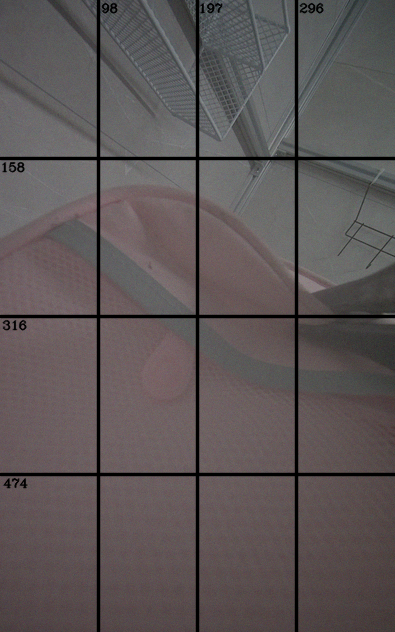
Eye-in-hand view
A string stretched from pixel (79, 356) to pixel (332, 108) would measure thirty-five inches.
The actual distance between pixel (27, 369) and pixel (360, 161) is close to thirty-three inches.
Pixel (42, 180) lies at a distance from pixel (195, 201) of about twelve inches.
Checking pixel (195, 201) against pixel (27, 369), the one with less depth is pixel (27, 369).
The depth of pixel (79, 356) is two inches.
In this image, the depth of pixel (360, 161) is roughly twenty-three inches.
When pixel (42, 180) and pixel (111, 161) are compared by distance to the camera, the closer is pixel (42, 180).
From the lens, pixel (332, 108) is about twenty-four inches away.
